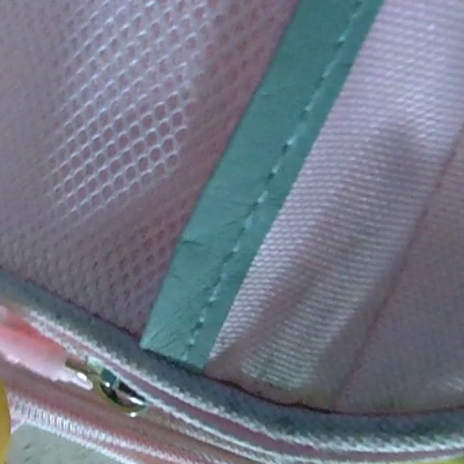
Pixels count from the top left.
Right now, the strap seen at (190, 300) is 29 millimetres from the gripper tips.
In camera coordinates, the backpack seen at (177, 158) has a depth of 70 millimetres.
Pointing the fingers straight at the backpack seen at (177, 158) calls for a shift of 1 millimetre left and 47 millimetres up.
